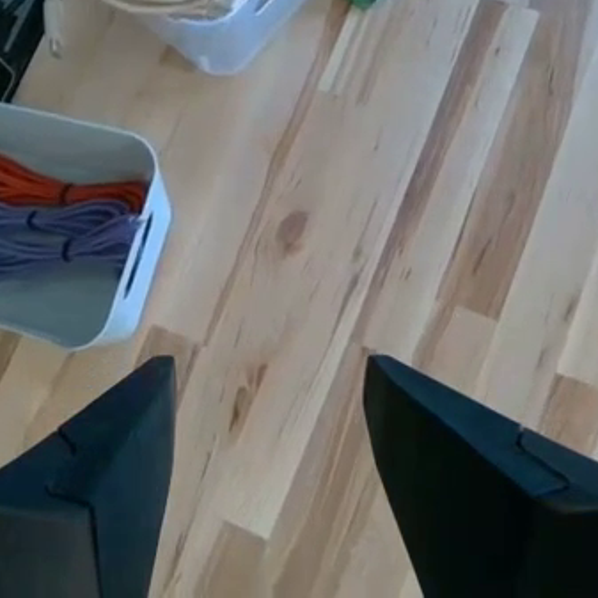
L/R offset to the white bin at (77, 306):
12 centimetres to the left
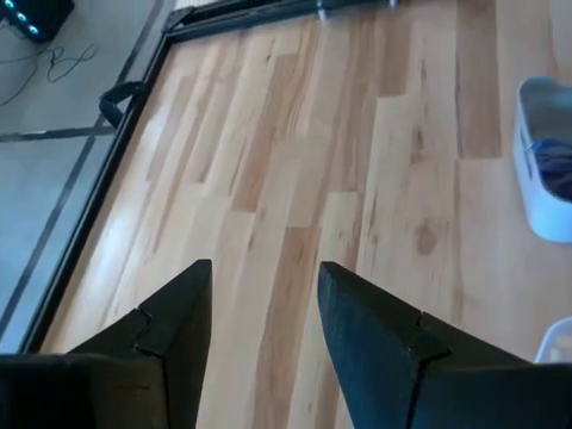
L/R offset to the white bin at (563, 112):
31 centimetres to the right
